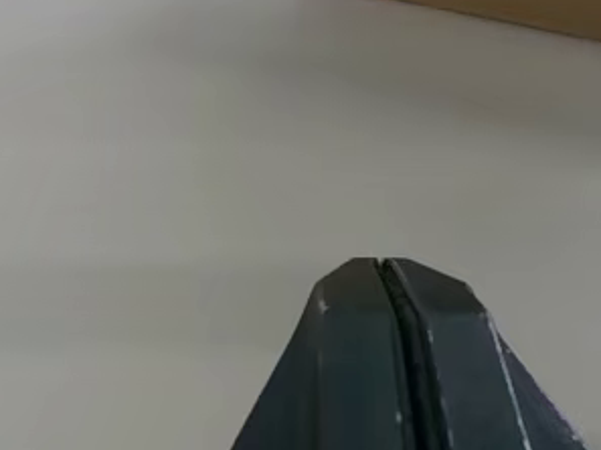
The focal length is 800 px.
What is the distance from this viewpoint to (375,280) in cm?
8.3

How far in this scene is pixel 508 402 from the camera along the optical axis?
2.55 inches

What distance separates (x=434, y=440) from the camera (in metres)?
0.061

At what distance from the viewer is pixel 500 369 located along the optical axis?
0.222ft

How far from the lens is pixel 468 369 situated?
6.7 centimetres

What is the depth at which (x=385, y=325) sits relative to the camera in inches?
2.84
